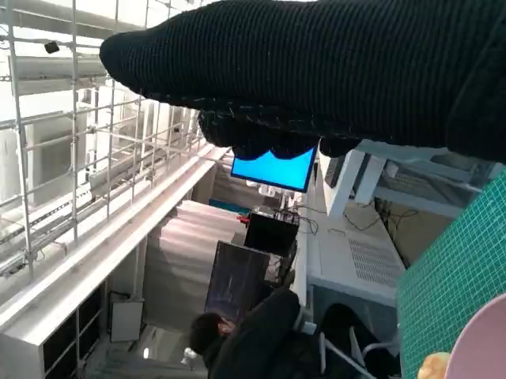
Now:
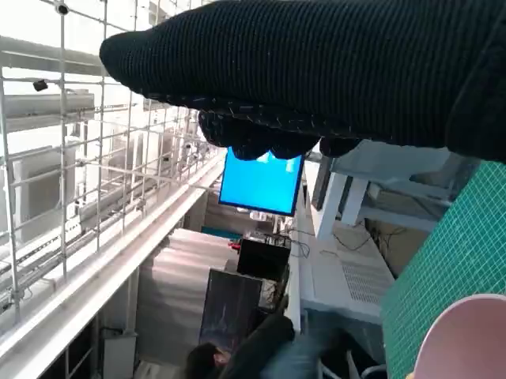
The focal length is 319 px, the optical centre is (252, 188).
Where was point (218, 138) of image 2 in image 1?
on the gripper
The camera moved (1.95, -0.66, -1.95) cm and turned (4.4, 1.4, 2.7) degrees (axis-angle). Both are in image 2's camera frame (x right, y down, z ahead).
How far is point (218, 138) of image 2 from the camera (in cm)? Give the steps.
Match in image 1: it moves with the camera, so can't triangulate
Estimated depth ≈ 10.8 cm
